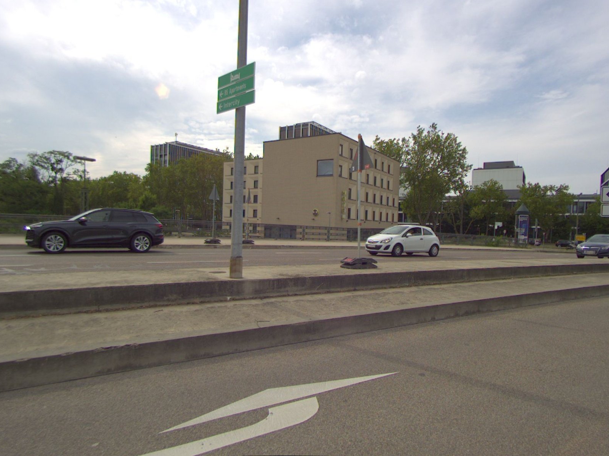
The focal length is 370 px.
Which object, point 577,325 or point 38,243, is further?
point 38,243

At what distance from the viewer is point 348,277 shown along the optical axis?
24.3 feet

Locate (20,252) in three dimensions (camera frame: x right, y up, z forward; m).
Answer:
(-9.56, -0.79, 12.18)

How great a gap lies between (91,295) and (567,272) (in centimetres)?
1256

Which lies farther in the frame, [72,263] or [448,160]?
[448,160]

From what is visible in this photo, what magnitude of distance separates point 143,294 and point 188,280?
767 mm

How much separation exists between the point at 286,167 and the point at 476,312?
162 ft

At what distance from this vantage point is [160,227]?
14.7m

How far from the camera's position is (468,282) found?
8.68 meters

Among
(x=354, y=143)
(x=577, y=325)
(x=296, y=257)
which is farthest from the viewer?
(x=296, y=257)

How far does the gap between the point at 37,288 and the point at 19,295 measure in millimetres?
270

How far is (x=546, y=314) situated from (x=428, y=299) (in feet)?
7.29

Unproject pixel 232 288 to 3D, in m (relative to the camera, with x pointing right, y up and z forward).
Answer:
(-1.17, -0.95, 6.01)

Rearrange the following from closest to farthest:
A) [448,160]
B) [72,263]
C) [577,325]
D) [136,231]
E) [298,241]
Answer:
1. [577,325]
2. [72,263]
3. [136,231]
4. [298,241]
5. [448,160]

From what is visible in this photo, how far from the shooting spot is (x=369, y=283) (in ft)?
25.2

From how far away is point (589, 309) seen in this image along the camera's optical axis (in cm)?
756

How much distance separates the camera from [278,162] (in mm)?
55699

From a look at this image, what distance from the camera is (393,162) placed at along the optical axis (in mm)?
70658

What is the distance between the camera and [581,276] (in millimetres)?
10949

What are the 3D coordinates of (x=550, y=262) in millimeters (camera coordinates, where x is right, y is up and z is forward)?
(7474, -1017, 11786)

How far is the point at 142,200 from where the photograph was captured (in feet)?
245

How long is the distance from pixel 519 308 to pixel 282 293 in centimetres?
478

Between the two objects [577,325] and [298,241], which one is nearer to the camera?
[577,325]
